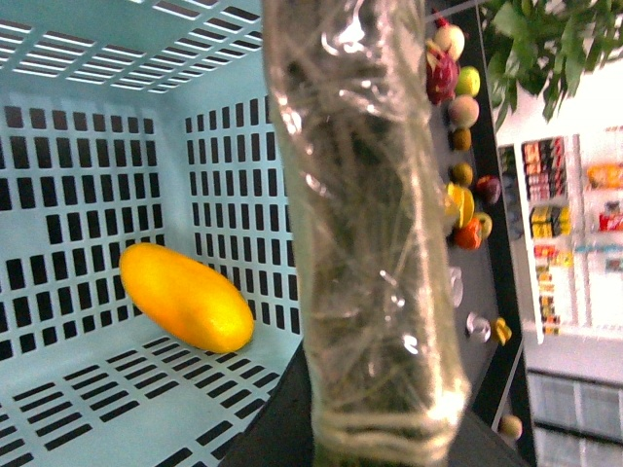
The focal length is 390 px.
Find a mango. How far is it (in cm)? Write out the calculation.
Location: (186, 297)
Endpoints: (121, 256), (251, 339)
Size in the image = √((251 - 121)² + (339 - 256)²) = 154 px
Physical size ≈ 12.6 cm
Distance = focal length × physical size / size in the image = 390 × 12.6 / 154 = 31.9 cm
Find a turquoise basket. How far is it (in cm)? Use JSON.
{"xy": [79, 157], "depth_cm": 29.9}
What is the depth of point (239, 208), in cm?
32.7
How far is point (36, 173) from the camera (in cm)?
27.6
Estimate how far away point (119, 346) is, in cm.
32.5
